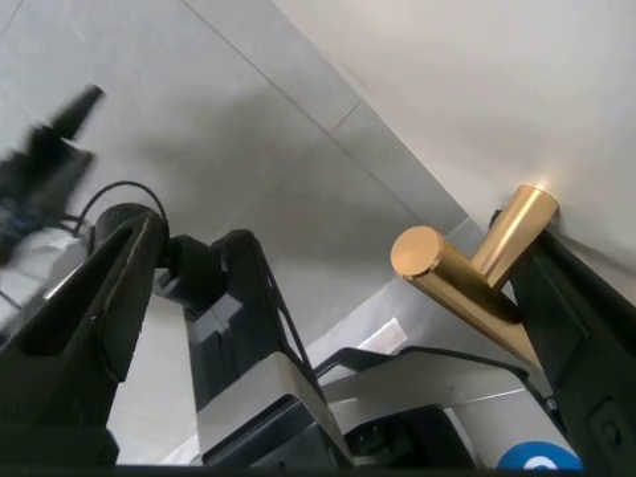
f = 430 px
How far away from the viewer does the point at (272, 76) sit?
57.8 cm
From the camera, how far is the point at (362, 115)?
63.9 cm
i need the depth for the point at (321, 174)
69.6 cm
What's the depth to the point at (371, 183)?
73.1 cm
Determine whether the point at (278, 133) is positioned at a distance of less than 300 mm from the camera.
no
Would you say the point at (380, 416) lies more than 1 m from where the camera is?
no
